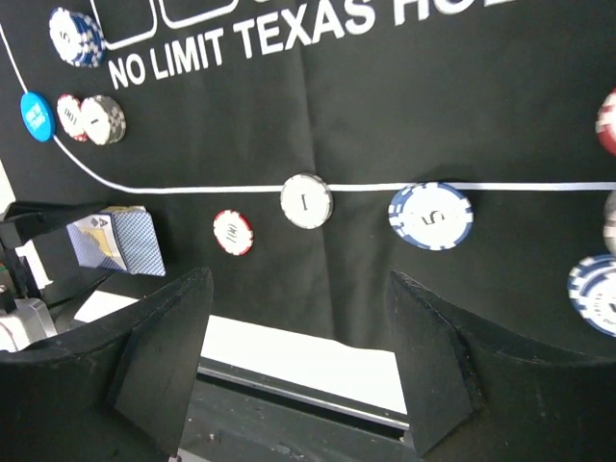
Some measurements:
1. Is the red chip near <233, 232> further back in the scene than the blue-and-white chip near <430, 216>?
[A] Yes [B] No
A
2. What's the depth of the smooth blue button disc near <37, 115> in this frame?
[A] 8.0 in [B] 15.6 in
B
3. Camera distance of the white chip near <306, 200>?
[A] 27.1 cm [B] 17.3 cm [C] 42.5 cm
A
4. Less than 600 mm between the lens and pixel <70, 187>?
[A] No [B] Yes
B
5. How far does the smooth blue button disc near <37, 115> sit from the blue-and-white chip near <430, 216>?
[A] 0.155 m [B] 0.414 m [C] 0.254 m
B
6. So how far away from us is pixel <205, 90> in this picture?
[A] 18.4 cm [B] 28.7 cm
B
